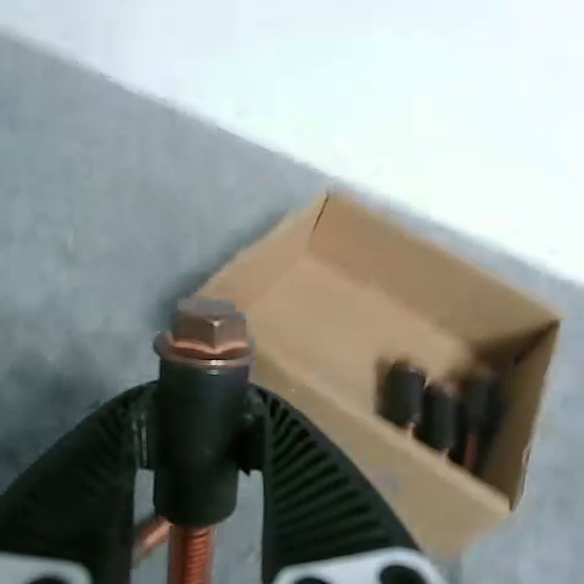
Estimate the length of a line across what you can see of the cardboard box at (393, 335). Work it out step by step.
Actual size ≈ 16.8 cm
Opposite edges: (279, 223), (525, 464)
Apparent size = sqrt((525 - 279)^2 + (464 - 223)^2) = 344 px
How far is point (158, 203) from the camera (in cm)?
38.3
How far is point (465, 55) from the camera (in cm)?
38.3
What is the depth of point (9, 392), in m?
0.247
